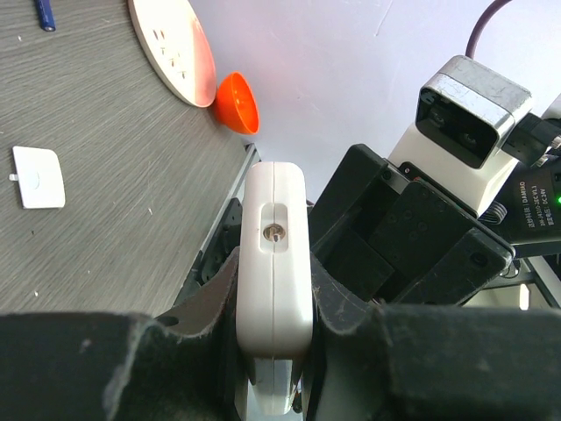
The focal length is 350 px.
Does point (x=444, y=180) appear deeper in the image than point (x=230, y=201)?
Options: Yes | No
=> No
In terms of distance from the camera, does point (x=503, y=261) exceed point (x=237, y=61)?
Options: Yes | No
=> No
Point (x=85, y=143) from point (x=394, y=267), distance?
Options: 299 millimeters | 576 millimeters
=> 299 millimeters
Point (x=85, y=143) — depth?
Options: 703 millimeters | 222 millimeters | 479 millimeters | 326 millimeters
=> 326 millimeters
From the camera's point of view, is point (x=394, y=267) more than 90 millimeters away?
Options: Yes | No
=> Yes
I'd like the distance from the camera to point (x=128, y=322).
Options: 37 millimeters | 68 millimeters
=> 37 millimeters
